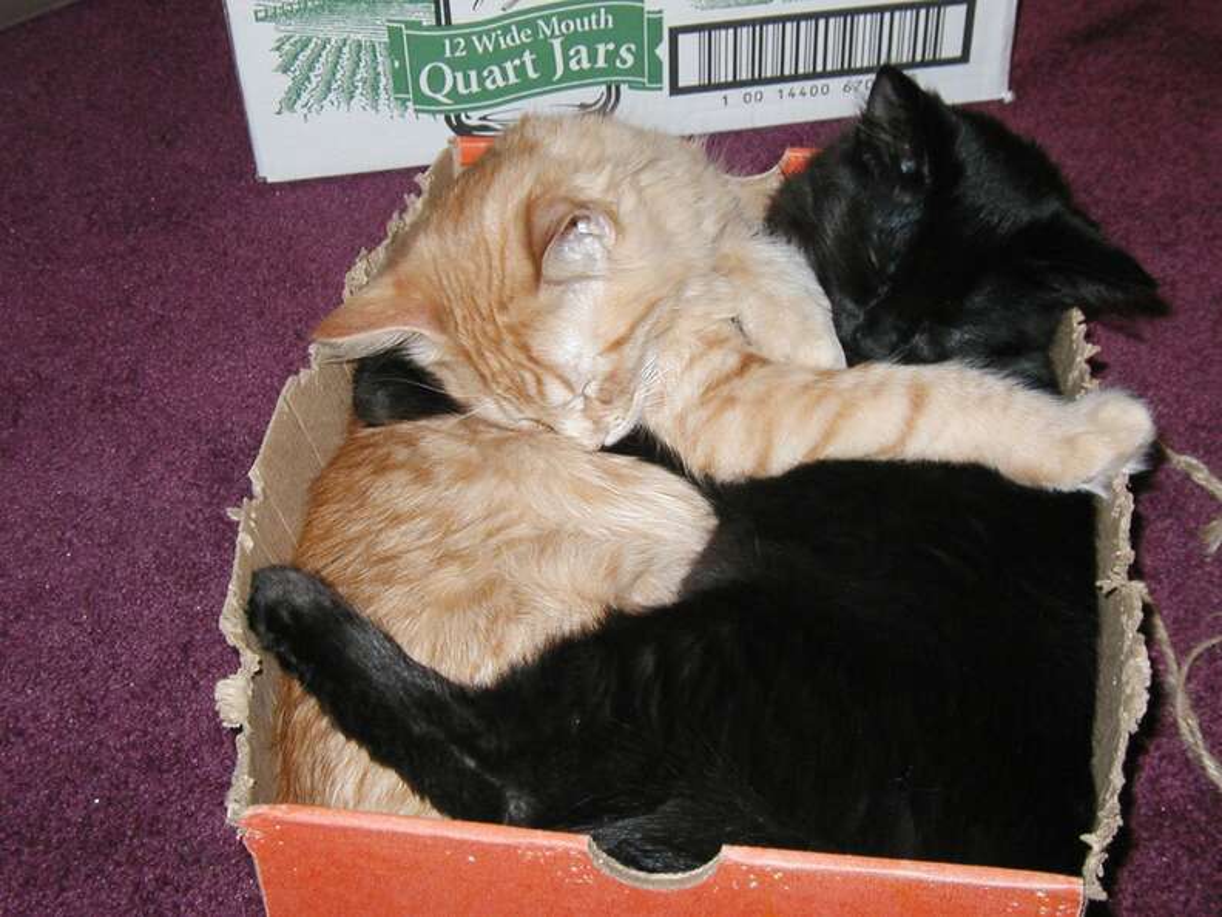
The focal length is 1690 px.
From the image, the width of the cardboard box at column 571, row 863 is estimated at 292 mm.
The real width of the orange tabby cat at column 679, row 328 is roughly 108 mm.
Comparing the cardboard box at column 571, row 863 and the orange tabby cat at column 679, row 328, the more distant object is the orange tabby cat.
